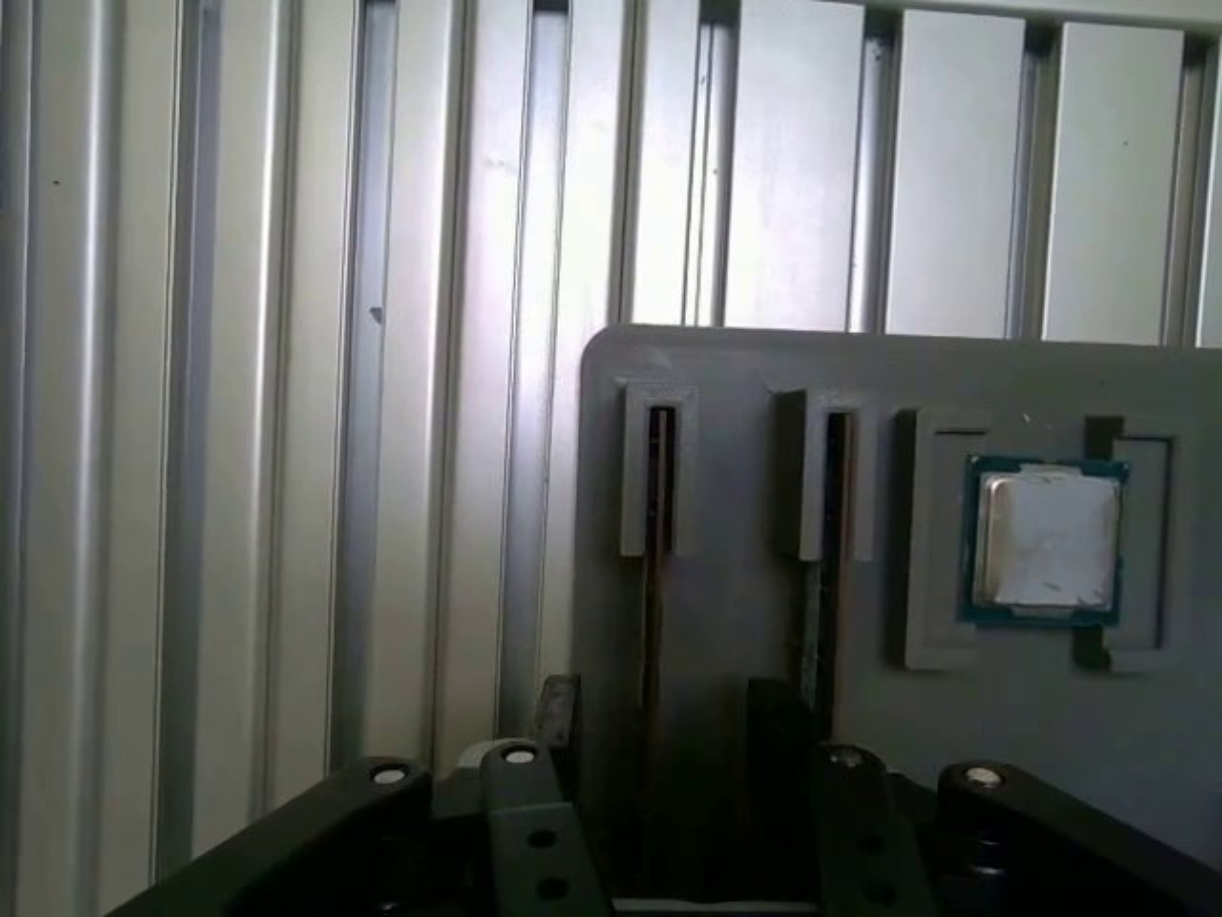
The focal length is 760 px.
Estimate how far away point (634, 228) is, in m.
0.179
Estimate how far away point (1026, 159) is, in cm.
18.2
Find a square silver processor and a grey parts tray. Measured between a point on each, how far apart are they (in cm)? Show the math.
Square silver processor: at (1051, 520), depth ≈ 16.5 cm
Grey parts tray: at (821, 449), depth ≈ 15.5 cm
Offset in the image plane ≈ 5.6 cm
Depth offset = 16.5 - 15.5 = 1.0 cm
Straight-line distance = √(offset in the image plane² + depth offset²) = √(5.6² + 1.0²) = 5.7 cm
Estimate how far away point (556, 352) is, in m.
0.178
